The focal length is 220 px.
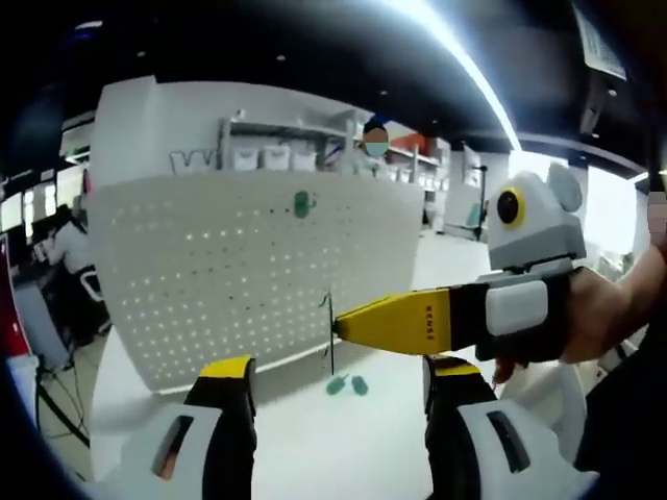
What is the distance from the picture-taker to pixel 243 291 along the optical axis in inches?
13.04

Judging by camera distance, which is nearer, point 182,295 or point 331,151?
point 182,295

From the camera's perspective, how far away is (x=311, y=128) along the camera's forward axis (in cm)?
227.7

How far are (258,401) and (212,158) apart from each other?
2697 mm

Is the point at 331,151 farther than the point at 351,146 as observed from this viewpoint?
Yes

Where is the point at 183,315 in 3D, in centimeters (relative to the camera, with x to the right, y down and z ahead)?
(-23.5, 9.3, 27.5)

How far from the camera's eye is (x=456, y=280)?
0.88 meters

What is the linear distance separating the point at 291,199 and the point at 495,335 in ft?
1.07

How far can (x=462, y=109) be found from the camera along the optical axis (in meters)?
2.79

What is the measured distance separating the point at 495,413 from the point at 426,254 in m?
1.31

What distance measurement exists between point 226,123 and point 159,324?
6.978 ft

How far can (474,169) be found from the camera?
1.81m

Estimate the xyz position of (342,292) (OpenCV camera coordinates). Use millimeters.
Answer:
(12, 79, 467)

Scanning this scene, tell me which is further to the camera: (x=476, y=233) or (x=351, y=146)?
(x=351, y=146)

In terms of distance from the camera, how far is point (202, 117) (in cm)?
191.8

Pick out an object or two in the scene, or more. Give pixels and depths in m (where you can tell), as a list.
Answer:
- white tabletop (344, 448)
- white perforated mounting plate (240, 276): 0.322 m
- thin green hook assembly (331, 332)

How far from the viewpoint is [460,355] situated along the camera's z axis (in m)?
0.43

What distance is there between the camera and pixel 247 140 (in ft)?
7.46
